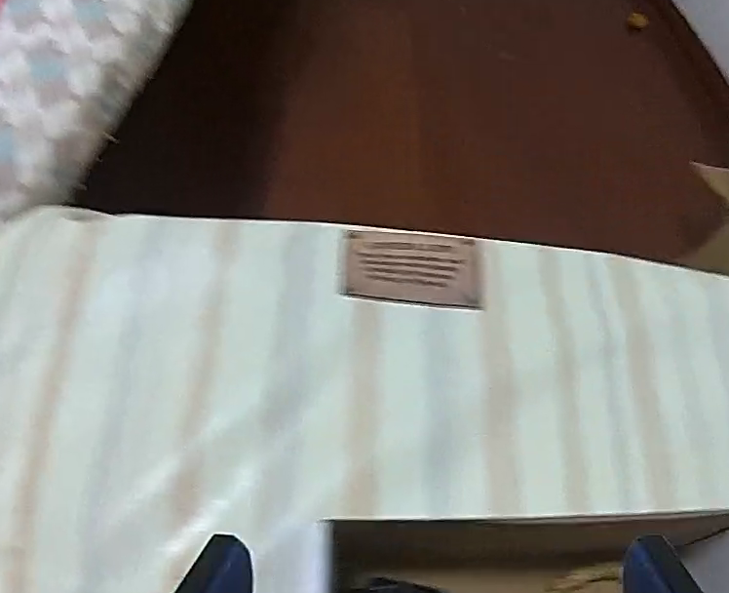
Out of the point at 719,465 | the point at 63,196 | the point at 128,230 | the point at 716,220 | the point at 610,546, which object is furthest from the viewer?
the point at 716,220

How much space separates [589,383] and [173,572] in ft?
0.73

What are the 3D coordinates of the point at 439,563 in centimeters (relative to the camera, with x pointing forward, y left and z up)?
(22.5, -2.9, -10.8)

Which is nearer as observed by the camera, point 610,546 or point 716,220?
point 610,546

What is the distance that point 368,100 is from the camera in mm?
1120

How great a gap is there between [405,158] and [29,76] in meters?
0.72

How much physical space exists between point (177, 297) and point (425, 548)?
0.18 metres

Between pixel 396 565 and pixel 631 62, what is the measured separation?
4.717 feet

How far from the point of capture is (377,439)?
0.27 meters

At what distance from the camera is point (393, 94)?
113.6 cm

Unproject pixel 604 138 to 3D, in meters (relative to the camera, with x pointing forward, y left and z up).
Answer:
(1.120, -0.476, 0.335)

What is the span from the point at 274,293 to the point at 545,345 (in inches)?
5.65

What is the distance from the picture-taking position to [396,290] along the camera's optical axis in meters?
0.31

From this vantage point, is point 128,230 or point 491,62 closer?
point 128,230

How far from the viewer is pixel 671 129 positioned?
116.6 centimetres

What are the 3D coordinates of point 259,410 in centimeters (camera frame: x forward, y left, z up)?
(27.3, 5.0, -5.2)

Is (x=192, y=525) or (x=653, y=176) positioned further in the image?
(x=653, y=176)

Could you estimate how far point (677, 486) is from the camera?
260 millimetres

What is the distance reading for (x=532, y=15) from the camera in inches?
54.43

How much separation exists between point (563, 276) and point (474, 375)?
8.7 centimetres

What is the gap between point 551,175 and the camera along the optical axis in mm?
1041

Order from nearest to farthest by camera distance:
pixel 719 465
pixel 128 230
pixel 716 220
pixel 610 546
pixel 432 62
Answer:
pixel 610 546
pixel 719 465
pixel 128 230
pixel 716 220
pixel 432 62

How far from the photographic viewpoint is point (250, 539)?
0.24m
